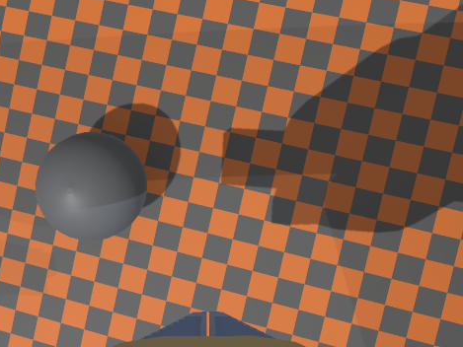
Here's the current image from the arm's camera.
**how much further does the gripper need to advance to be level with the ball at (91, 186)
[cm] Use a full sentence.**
The fingertips would draw even with the ball at (91, 186) after a forward move of 2.4 cm.

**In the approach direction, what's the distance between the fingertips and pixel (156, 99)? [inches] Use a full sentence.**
Along the tool axis, pixel (156, 99) sits beyond the tool tip by 2.5 in.

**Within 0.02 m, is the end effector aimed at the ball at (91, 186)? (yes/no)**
No.

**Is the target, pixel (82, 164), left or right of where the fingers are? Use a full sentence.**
Compared with the jaws, pixel (82, 164) is off to the left.

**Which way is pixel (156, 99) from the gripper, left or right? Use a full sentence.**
The side of the gripper that pixel (156, 99) is on is the left.

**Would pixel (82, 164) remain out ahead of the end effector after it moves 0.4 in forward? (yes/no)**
Yes.

